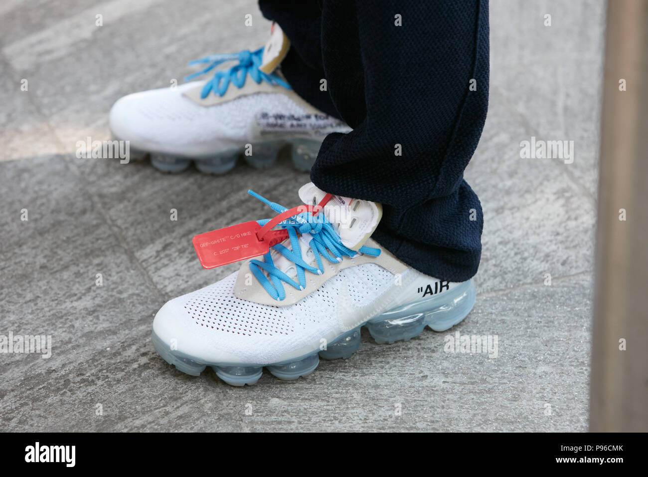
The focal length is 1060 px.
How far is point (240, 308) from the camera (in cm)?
88.4
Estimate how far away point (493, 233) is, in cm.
107.5
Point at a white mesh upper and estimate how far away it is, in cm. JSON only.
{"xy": [205, 122], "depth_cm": 112.4}
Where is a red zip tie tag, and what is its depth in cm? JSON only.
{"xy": [235, 243], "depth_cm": 89.9}
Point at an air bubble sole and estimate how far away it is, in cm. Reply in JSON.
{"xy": [343, 344], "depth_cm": 91.5}
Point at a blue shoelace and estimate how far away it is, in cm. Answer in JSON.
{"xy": [316, 245], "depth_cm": 88.4}
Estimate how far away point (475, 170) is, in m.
1.164
